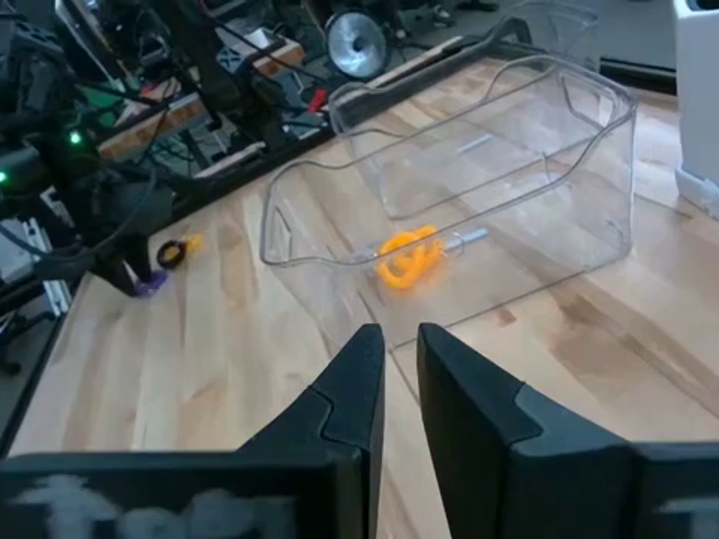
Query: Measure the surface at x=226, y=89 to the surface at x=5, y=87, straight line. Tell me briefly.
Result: approx 27.9 cm
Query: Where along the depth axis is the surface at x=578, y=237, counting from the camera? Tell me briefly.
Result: About 32.6 cm from the camera.
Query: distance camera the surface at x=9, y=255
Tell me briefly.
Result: Maybe 365.8 cm.
